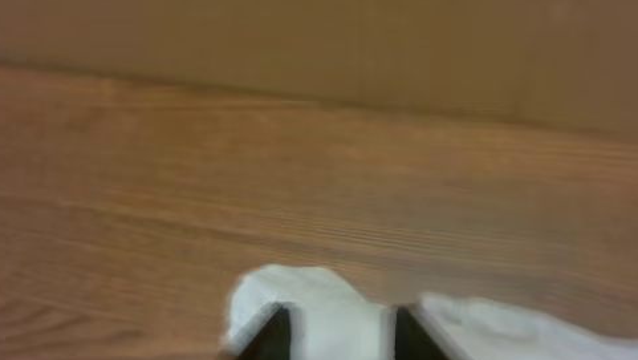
- checking depth order, the spot at pixel column 159, row 25 or the spot at pixel column 256, row 283 nearer the camera?
(A) the spot at pixel column 256, row 283 (B) the spot at pixel column 159, row 25
- (A)
- Say the depth of the spot at pixel column 478, row 53.
(A) 60.4cm (B) 101.4cm (C) 21.4cm (D) 35.9cm
- (D)
- Guess how far the spot at pixel column 494, row 315 is from the lens.
(A) 61.0cm (B) 118.5cm (C) 31.4cm
- (C)
